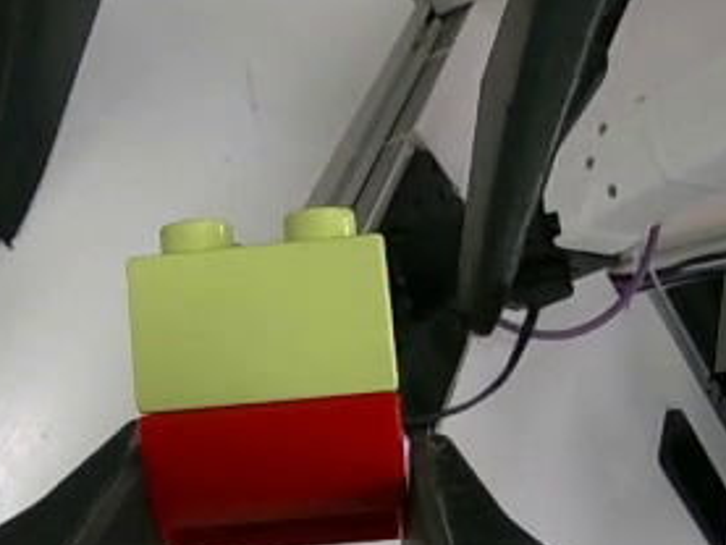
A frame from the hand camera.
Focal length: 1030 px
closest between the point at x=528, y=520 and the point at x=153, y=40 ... The point at x=153, y=40.
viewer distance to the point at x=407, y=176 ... 72.1 centimetres.
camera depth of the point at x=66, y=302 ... 47.5 centimetres.
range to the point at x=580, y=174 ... 56.3 centimetres.
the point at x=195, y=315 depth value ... 12.6 centimetres.
